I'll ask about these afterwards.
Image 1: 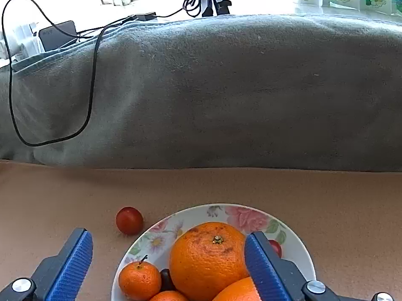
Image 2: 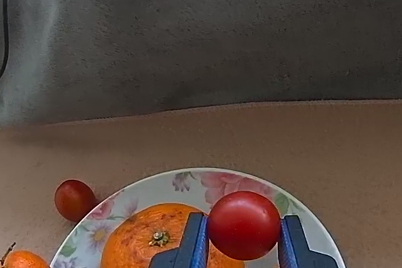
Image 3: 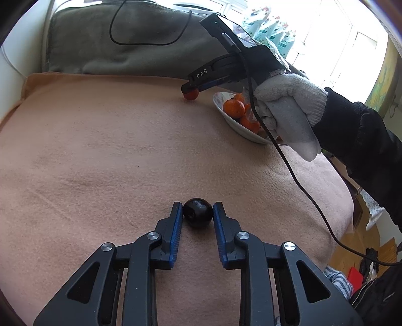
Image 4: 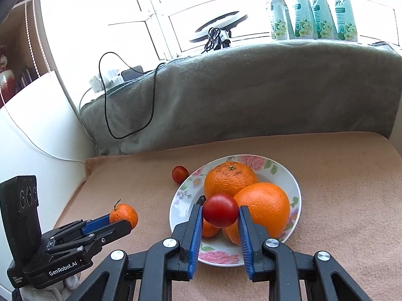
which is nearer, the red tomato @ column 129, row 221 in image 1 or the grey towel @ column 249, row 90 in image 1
The grey towel
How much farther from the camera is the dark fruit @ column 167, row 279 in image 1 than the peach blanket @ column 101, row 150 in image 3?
7.4 cm
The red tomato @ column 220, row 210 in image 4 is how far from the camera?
11.0 cm
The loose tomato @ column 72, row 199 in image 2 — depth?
23.1 cm
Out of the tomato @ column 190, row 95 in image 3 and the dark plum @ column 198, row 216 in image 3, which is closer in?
The dark plum
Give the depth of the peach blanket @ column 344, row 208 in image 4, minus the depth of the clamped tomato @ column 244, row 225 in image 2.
7.6 cm
